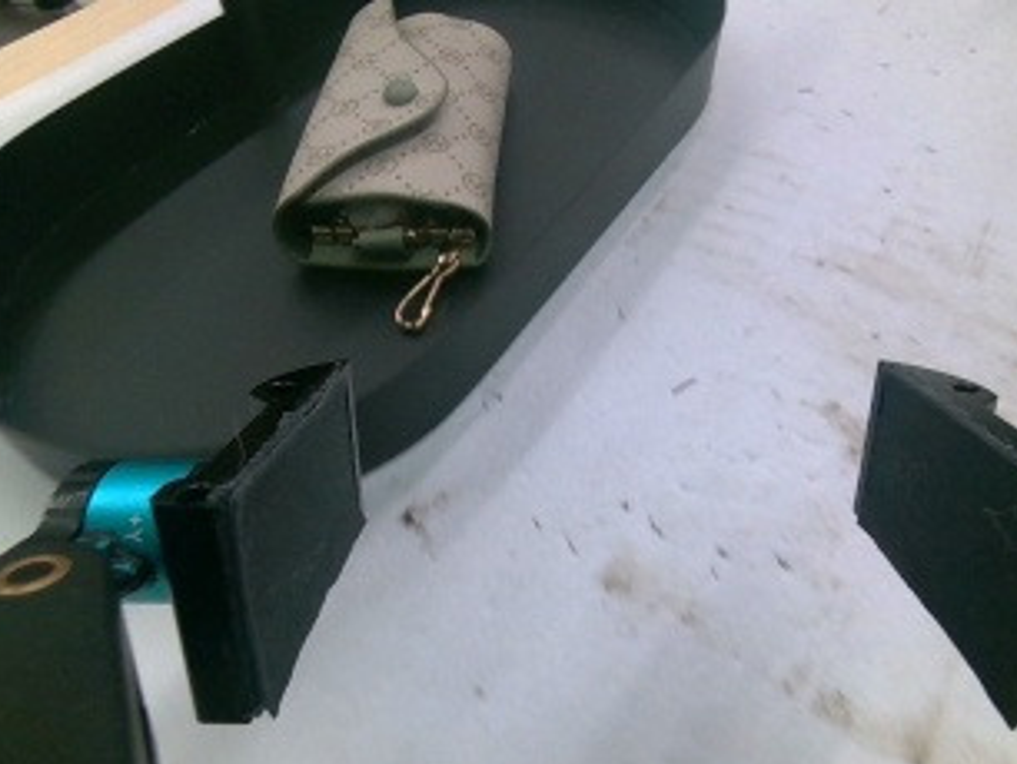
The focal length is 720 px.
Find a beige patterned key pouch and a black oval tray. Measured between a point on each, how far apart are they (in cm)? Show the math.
Beige patterned key pouch: pixel (390, 181), depth ~ 20.1 cm
Black oval tray: pixel (111, 303), depth ~ 21.1 cm
Gap across the image ~ 9.1 cm
Depth gap = 21.1 - 20.1 = 1.0 cm
Total distance = sqrt(gap across the image**2 + depth gap**2) = sqrt(9.1**2 + 1.0**2) = 9.2 cm
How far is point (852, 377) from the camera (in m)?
0.203
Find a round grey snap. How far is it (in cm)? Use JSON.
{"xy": [400, 91], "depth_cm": 21.3}
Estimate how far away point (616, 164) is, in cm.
22.2
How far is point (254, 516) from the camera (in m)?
0.073
